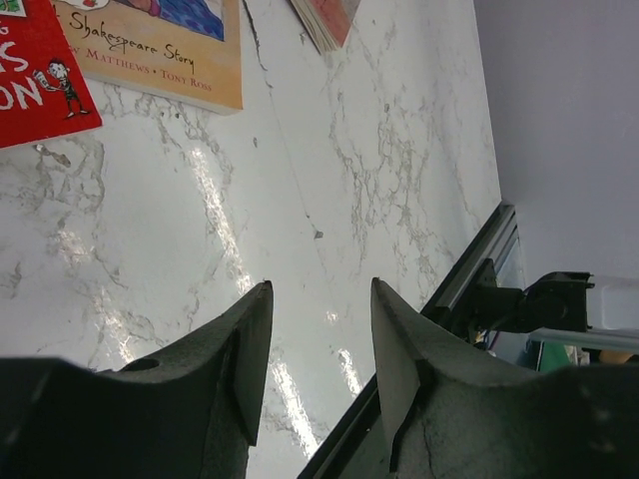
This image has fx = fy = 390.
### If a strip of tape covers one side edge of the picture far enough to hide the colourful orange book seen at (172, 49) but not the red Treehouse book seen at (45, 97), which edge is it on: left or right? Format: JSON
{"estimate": "right"}

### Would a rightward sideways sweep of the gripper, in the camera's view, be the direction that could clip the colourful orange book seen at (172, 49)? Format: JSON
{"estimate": "no"}

